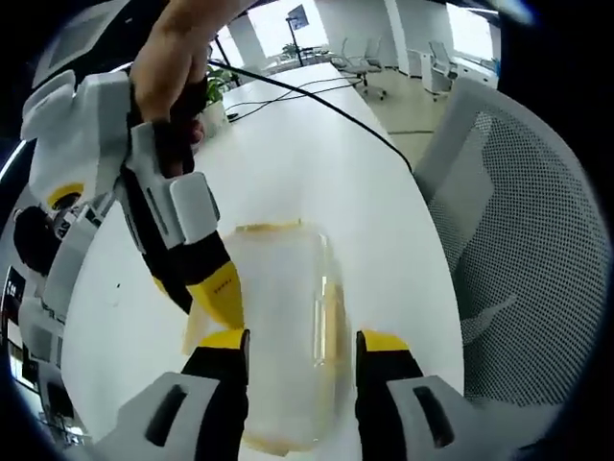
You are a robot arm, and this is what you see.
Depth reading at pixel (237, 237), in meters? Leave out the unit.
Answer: 0.279
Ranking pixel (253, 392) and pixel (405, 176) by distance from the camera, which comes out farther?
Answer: pixel (405, 176)
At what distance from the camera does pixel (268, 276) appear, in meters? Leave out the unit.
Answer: 0.230
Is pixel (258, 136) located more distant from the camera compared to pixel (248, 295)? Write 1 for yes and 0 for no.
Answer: 1
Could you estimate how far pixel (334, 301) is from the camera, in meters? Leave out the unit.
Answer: 0.195
